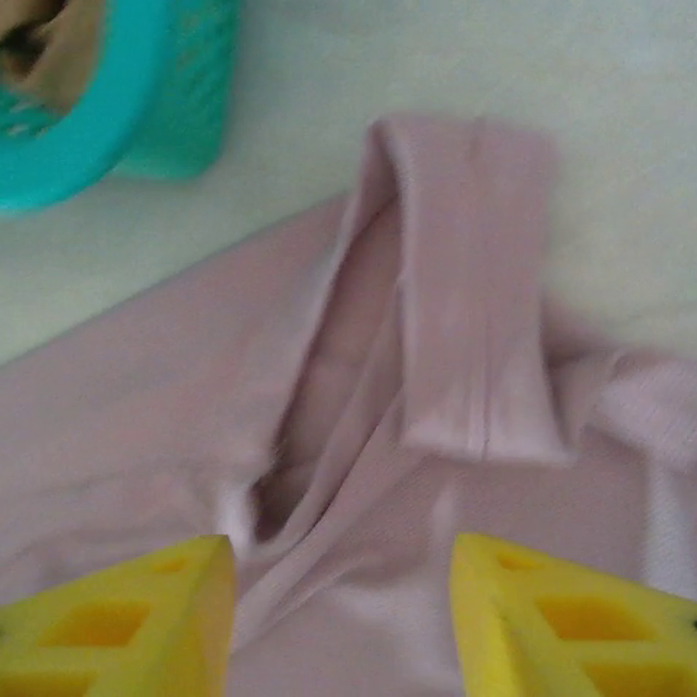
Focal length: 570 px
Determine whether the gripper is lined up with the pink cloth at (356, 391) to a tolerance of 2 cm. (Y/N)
N
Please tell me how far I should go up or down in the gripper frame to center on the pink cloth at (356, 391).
down 3.0 cm
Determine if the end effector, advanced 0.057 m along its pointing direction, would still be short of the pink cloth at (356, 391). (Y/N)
Y
